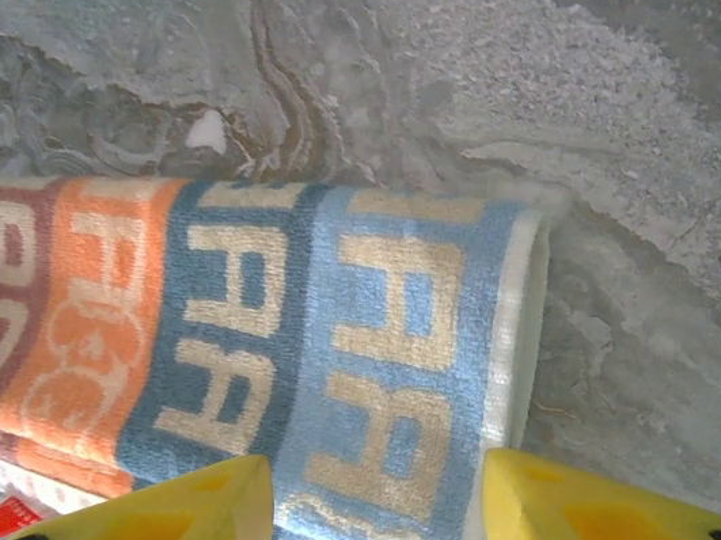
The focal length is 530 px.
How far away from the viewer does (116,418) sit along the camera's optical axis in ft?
0.620

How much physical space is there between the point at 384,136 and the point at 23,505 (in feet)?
0.713

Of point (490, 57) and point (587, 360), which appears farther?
point (490, 57)

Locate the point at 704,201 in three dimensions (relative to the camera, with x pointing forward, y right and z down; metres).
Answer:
(0.145, 0.096, -0.019)

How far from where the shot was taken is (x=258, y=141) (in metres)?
0.210

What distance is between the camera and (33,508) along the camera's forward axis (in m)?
0.225

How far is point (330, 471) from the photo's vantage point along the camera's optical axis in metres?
0.154

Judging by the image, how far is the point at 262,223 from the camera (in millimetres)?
175

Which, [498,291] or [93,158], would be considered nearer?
[498,291]

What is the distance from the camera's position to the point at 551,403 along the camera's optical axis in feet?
0.504

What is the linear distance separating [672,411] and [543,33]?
122 millimetres

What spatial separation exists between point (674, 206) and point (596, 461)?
0.076 metres

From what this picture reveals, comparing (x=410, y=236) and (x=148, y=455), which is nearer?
(x=410, y=236)

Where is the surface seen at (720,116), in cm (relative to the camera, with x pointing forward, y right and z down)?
(14.7, 10.2, -4.4)

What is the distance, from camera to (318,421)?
0.161 metres

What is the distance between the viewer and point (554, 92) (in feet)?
0.546

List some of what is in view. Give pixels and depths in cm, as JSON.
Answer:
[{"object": "red tag", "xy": [11, 513], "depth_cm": 22.8}]

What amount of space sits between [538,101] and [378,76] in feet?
0.192
